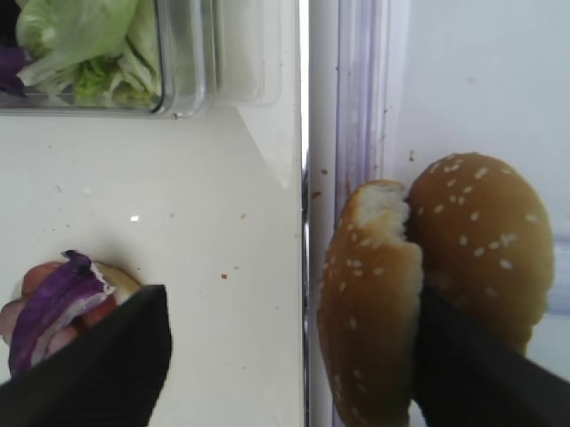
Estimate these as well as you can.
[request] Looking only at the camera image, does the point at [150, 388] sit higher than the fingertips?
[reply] no
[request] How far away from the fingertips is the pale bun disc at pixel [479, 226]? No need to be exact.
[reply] 0.06 metres
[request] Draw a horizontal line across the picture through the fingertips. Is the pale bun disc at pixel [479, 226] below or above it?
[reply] above
